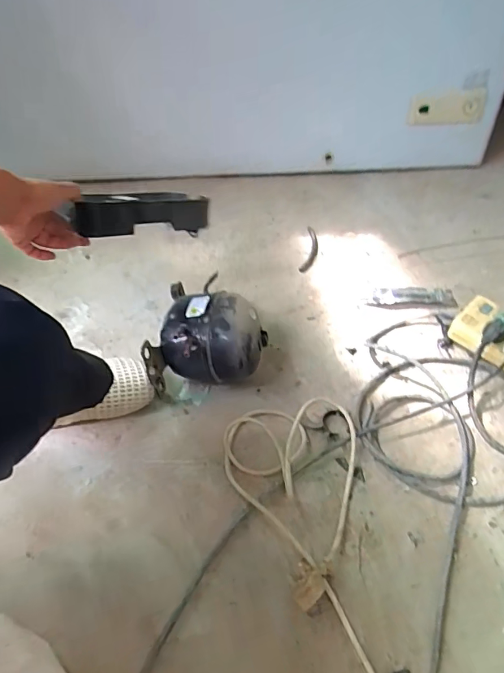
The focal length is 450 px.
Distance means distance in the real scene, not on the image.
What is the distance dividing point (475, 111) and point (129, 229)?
87.9 cm

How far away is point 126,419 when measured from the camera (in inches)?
27.24

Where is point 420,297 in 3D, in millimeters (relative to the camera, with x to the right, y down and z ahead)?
(305, -71, 811)

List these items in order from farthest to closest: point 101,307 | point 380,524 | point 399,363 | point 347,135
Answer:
point 347,135 > point 101,307 > point 399,363 > point 380,524

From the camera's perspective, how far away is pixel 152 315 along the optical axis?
2.826 ft

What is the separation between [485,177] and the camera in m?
1.116

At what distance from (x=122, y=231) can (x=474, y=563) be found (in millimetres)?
612

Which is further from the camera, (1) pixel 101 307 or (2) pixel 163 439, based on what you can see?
(1) pixel 101 307

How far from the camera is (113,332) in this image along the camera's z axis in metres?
0.846

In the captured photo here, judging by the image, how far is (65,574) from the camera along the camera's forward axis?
1.795 feet

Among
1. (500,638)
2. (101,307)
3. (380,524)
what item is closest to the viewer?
(500,638)

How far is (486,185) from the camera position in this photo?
109.3cm

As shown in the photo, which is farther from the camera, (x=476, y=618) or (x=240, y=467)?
(x=240, y=467)

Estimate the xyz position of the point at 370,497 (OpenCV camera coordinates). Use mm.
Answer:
(155, 210, 581)

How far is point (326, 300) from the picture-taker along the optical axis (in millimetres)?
854

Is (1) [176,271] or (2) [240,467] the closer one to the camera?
(2) [240,467]

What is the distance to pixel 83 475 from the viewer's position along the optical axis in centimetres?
63.8

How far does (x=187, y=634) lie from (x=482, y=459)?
434 millimetres

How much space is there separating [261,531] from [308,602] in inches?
3.94

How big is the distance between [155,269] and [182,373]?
1.156 ft

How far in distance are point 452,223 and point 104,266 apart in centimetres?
77.6

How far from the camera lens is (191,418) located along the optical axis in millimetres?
688

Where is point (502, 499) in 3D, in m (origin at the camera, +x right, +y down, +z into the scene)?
(0.317, 0.206, 0.565)
